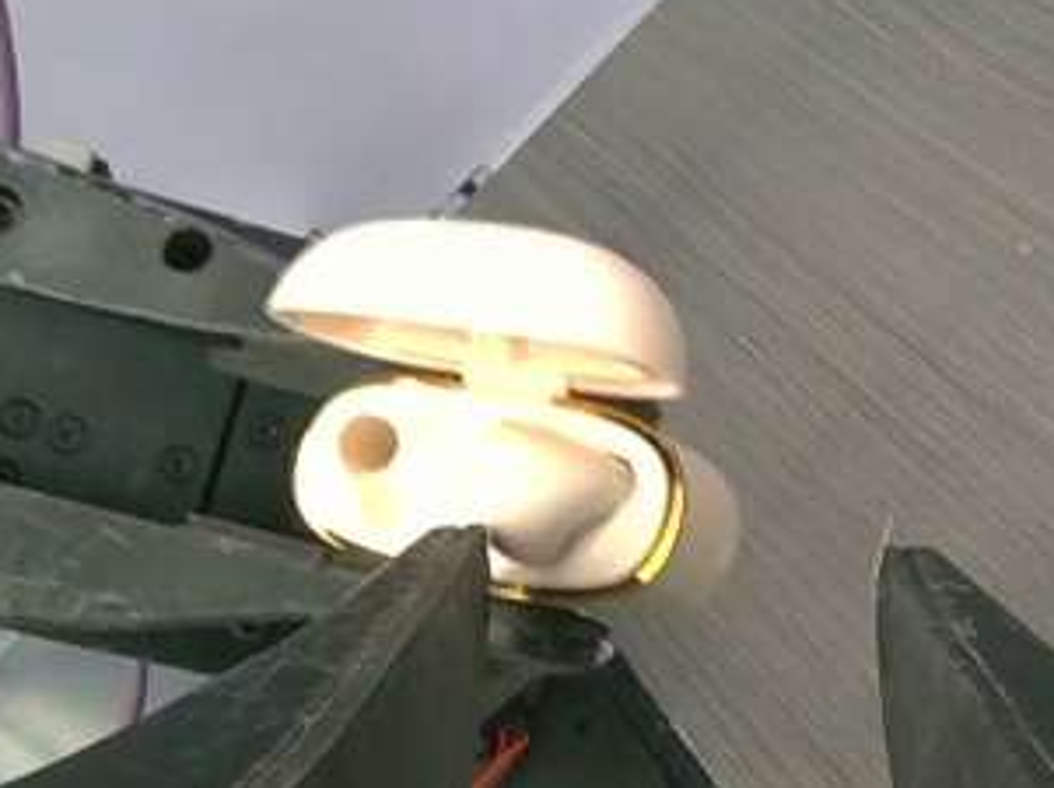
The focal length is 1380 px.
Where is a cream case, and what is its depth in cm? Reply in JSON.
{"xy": [512, 327], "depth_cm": 14.4}
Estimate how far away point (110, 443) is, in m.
0.221
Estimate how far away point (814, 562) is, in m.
0.495
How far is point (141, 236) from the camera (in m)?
0.206
